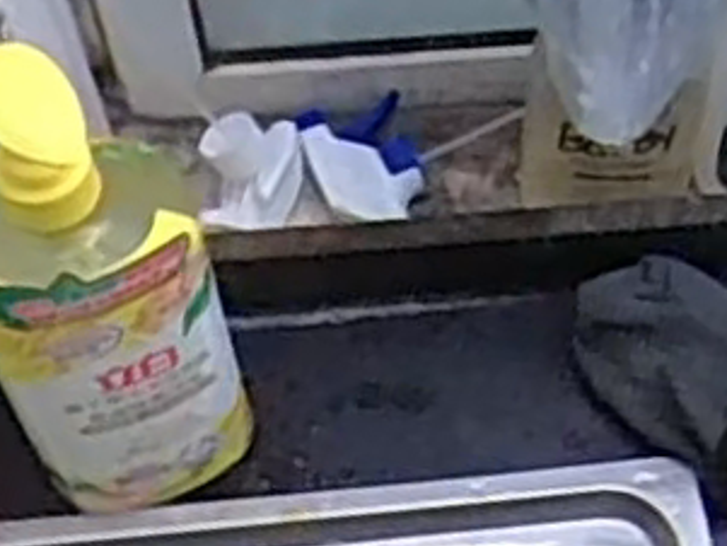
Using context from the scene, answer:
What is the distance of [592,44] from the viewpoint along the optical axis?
62.3 centimetres

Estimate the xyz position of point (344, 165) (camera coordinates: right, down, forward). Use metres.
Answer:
(-0.010, -0.057, 0.805)

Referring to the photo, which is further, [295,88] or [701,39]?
[295,88]

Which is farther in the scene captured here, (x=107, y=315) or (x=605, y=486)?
(x=605, y=486)

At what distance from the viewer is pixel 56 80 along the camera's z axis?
1.716 feet

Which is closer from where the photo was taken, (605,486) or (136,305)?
(136,305)

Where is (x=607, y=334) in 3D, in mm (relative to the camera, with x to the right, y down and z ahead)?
(119, 30, 730)

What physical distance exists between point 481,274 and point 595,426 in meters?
0.094

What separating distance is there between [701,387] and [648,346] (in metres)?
0.033

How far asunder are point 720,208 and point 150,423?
0.293 m

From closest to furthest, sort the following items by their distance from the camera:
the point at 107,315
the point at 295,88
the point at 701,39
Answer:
the point at 107,315 < the point at 701,39 < the point at 295,88

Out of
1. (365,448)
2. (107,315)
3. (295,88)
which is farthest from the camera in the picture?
(295,88)

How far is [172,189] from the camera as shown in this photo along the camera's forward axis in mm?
834

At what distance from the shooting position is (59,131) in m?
0.524

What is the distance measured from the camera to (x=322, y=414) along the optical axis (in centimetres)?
74.7

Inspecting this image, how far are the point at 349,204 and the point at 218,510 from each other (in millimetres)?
184

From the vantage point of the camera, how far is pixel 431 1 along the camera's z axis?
0.828 m

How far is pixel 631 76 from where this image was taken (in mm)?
633

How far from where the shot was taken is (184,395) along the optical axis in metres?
0.650

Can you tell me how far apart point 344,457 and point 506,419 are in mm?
81

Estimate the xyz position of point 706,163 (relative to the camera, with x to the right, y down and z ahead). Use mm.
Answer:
(176, -57, 766)

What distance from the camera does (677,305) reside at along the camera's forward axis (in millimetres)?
712

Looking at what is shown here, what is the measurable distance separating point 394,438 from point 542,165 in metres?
0.166
